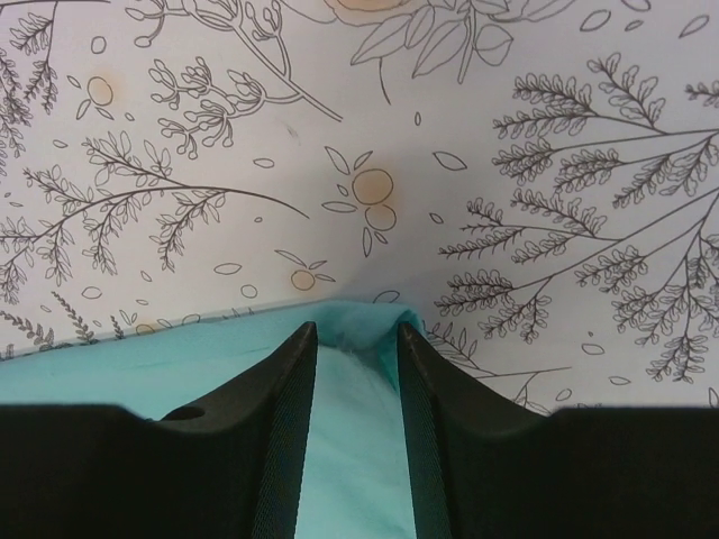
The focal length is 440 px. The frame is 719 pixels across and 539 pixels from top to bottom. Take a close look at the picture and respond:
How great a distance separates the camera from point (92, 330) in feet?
0.62

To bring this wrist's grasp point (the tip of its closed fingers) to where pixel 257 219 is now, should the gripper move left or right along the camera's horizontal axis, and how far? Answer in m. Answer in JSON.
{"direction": "left", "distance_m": 0.033}

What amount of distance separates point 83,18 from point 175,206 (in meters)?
0.06

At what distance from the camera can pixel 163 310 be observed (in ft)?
0.57

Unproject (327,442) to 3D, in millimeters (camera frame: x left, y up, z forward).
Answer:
(14, -71, 184)

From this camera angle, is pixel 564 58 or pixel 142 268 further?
pixel 142 268

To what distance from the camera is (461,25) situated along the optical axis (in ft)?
0.36

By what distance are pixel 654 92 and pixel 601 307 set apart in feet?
0.20

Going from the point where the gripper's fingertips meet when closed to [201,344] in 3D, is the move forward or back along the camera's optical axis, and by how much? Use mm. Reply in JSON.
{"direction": "forward", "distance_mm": 27}

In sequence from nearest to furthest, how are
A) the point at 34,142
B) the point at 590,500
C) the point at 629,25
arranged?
the point at 590,500, the point at 629,25, the point at 34,142

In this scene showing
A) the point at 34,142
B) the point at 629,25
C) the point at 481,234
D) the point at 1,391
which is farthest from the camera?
the point at 1,391

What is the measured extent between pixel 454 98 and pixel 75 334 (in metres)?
0.18

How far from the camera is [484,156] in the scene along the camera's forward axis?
0.12 meters

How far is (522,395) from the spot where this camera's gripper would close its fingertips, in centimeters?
6.3

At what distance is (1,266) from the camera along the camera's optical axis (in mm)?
185

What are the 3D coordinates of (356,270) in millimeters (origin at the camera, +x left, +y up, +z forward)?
(1, 1, 148)

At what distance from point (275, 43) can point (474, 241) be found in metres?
0.08

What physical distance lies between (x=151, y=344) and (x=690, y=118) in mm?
197

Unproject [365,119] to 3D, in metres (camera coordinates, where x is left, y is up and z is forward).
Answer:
(-0.002, 0.044, 0.126)

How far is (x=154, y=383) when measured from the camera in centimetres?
19.3

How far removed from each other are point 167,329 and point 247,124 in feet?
0.30

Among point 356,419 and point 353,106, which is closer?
point 353,106

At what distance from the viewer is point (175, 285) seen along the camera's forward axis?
0.17m

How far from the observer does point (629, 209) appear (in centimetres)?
12.1

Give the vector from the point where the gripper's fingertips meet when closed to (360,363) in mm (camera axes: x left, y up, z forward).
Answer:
(-1, -13, 13)

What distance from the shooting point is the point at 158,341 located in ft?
0.60

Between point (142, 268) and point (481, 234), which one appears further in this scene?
point (142, 268)
